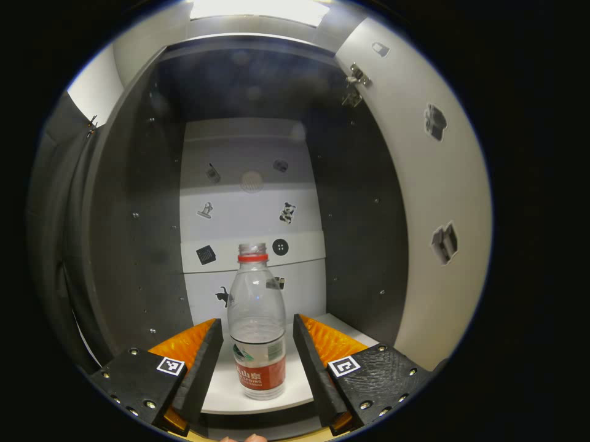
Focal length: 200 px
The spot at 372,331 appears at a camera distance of 28.8 centimeters.
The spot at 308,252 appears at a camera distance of 47.5 centimeters.
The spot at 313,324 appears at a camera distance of 13.9 centimeters.
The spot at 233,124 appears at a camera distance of 47.1 centimeters.
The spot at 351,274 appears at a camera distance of 37.3 centimeters.
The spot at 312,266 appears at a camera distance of 47.3 centimeters.
